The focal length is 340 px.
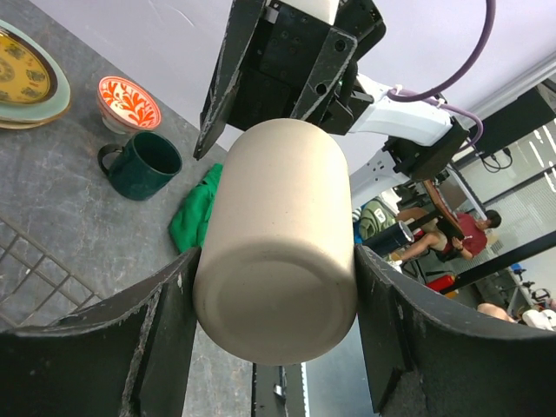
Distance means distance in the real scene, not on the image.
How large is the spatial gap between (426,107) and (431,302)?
17.81 inches

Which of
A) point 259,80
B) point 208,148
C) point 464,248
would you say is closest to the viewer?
point 208,148

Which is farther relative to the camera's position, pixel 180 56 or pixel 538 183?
pixel 538 183

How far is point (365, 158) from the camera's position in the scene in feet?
3.264

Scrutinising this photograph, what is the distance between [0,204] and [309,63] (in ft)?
1.326

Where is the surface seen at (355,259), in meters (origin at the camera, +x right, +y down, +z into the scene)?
(0.029, 0.020, 0.135)

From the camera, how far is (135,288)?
3.76 inches

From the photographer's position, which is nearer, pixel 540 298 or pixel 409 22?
pixel 409 22

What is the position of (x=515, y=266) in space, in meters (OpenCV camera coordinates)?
(3.059, 0.745, 4.430)

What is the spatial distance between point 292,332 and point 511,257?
4.753 m

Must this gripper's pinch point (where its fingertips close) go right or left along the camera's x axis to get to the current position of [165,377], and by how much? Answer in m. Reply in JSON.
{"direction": "left", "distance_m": 0.031}

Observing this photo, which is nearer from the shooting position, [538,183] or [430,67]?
[430,67]

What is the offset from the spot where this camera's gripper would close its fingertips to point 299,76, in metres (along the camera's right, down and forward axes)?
(0.014, -0.121, 0.112)

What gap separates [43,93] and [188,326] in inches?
21.52

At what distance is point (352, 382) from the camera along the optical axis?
738 mm

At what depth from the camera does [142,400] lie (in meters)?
0.078

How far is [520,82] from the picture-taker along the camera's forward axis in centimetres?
82.7

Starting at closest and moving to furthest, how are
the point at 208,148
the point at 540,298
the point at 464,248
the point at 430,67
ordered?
the point at 208,148 < the point at 430,67 < the point at 464,248 < the point at 540,298

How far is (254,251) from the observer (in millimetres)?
110

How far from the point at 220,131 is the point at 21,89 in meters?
0.420

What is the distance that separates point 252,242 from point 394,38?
806 millimetres

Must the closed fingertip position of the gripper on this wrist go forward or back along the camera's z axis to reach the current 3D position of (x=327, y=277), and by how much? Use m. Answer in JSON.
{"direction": "back", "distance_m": 0.036}

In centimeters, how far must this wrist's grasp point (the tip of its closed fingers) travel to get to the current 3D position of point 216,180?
59.6

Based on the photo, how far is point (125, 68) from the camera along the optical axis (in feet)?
2.505

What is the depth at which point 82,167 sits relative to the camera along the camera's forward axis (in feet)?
1.707

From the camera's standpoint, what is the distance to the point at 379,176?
23.80 inches

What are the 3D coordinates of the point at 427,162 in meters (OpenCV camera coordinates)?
(0.230, -0.076, 0.539)
